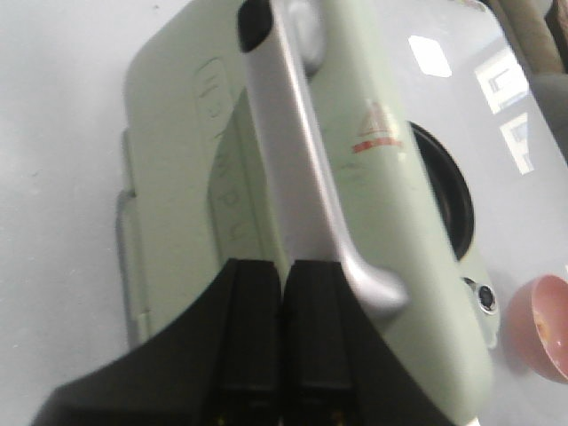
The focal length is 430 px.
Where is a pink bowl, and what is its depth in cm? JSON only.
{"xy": [527, 326], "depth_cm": 50.3}
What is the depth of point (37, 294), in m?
0.307
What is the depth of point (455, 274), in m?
0.172
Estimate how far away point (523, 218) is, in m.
0.710
